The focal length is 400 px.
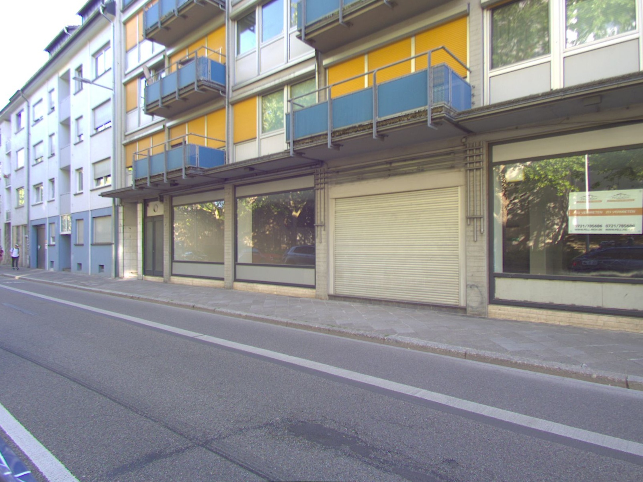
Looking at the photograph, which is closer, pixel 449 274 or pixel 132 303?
pixel 449 274

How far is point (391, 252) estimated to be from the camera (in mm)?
9335

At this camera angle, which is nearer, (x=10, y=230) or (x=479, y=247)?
(x=479, y=247)

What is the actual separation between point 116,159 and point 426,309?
1633 centimetres

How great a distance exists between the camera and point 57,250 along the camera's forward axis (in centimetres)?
2420

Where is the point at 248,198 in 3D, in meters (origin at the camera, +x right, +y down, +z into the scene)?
(-2.39, -1.36, 13.08)

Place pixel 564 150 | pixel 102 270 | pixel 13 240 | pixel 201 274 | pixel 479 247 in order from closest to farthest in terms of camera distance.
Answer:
pixel 564 150, pixel 479 247, pixel 201 274, pixel 102 270, pixel 13 240

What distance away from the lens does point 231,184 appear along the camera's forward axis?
513 inches

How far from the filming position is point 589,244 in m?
18.6

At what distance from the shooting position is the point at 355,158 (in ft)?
32.3

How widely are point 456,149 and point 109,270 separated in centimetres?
1728

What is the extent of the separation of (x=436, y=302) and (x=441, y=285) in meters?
0.37

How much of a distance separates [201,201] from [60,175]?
15653 mm

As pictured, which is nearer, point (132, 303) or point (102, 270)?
point (132, 303)

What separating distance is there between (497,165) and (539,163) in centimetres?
73

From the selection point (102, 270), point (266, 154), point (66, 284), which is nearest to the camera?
point (266, 154)

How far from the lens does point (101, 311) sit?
9939 mm

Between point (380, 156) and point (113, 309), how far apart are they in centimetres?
780

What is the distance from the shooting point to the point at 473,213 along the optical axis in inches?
317

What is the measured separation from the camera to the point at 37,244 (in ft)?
92.3

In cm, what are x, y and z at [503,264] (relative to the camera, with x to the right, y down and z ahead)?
(373, 48, 836)

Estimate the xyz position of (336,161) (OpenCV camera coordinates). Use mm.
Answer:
(372, -1970, 10242)

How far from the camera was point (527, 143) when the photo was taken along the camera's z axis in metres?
7.51
